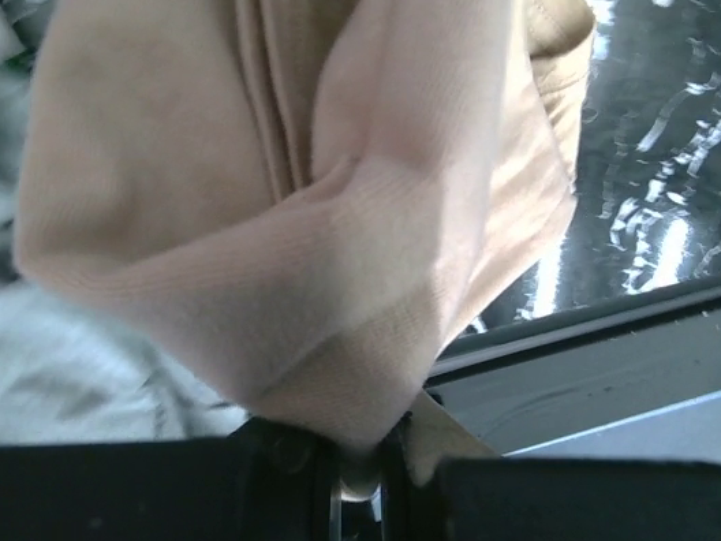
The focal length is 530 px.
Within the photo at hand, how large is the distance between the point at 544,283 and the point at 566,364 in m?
0.09

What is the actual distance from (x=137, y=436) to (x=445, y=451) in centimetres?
25.0

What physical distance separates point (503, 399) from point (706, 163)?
0.708ft

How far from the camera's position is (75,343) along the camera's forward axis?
0.741 feet

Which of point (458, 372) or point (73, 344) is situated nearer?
point (73, 344)

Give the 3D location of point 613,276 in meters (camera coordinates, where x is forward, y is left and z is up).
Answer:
(0.357, -0.172, -0.004)

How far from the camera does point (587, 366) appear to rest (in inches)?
16.21

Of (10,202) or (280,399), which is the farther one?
(10,202)

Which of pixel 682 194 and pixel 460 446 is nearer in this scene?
pixel 460 446

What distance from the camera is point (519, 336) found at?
1.230ft

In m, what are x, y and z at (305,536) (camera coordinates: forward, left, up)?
(0.065, 0.007, -0.033)

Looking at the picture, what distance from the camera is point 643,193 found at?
1.034 ft

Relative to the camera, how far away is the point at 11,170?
197 mm

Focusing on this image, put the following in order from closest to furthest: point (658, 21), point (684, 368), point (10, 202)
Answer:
point (10, 202)
point (658, 21)
point (684, 368)

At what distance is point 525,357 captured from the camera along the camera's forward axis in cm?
39.1

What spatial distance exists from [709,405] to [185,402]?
483 millimetres

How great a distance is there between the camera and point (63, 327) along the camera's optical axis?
21.7cm

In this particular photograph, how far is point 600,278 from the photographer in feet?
1.16

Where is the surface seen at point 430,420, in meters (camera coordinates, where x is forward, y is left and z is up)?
(0.088, -0.012, -0.025)

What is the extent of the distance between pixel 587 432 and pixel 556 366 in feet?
0.39

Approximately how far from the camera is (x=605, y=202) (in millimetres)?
313

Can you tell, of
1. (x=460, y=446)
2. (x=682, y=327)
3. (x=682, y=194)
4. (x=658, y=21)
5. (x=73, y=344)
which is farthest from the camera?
(x=682, y=327)
